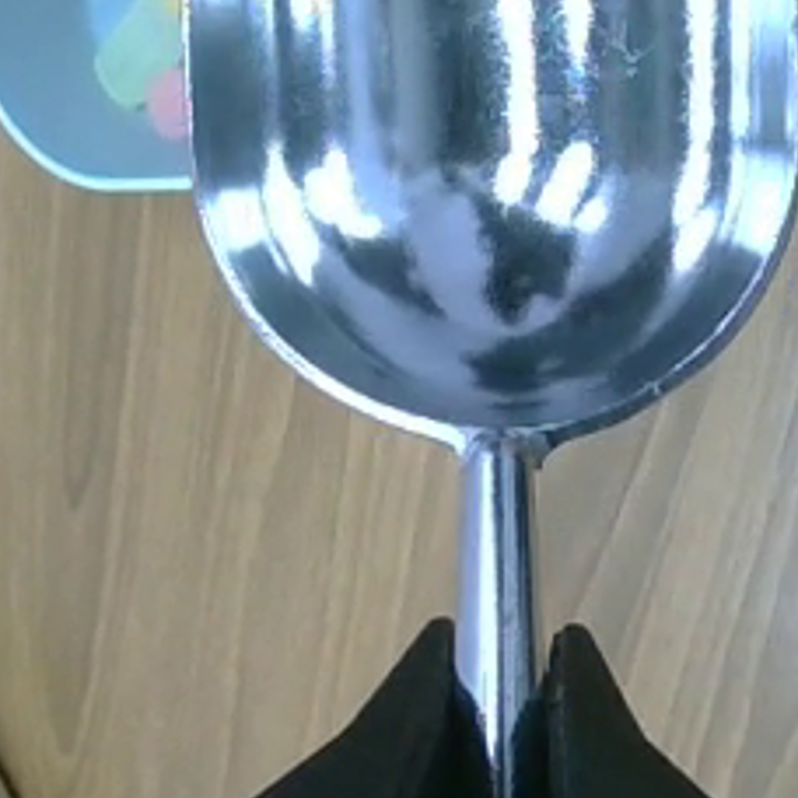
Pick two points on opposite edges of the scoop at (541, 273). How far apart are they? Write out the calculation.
Physical size ≈ 5.1 cm
Edge pixels: (233, 287), (775, 264)
Size in the image = sqrt((775 - 233)^2 + (287 - 264)^2) = 542 px
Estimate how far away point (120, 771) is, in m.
0.437
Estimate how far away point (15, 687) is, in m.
0.450
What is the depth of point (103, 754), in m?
0.438
